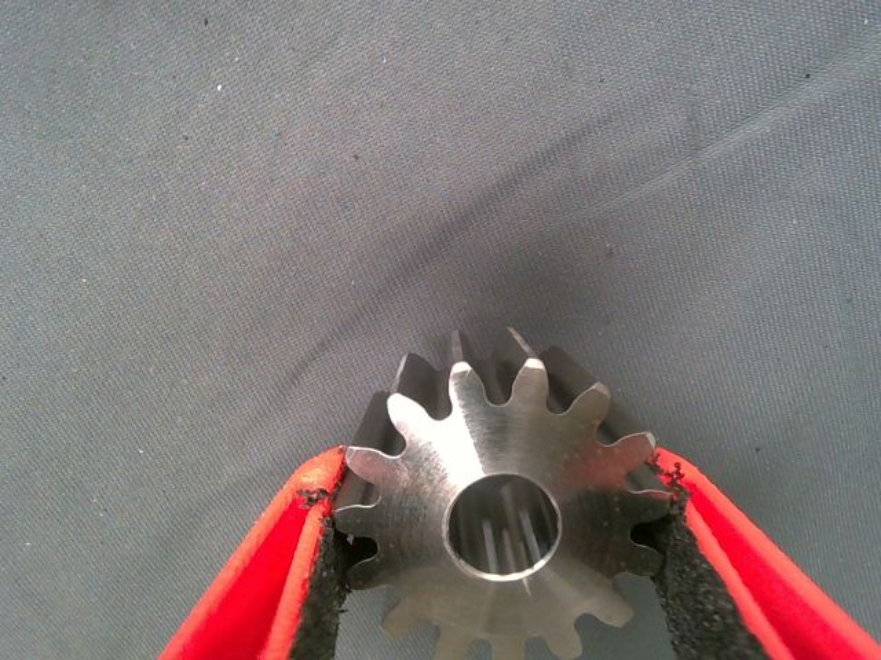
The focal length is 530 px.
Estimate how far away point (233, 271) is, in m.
0.122
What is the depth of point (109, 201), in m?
0.117
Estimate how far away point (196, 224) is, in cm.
11.9
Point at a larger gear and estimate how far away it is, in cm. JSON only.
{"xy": [472, 560], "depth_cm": 7.6}
